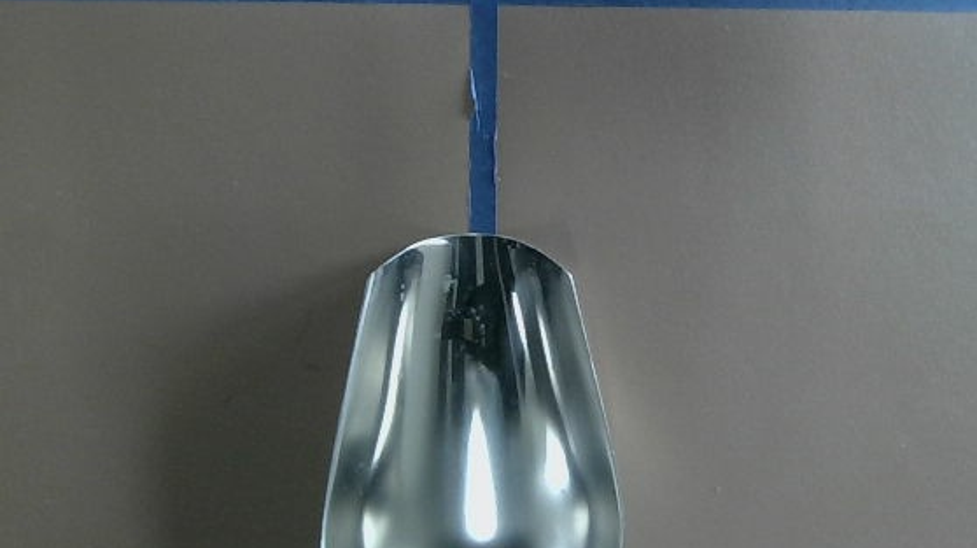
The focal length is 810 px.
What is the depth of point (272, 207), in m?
0.295
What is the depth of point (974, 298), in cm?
30.8
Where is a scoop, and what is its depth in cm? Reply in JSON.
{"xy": [473, 517], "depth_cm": 27.2}
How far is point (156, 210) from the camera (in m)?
0.293
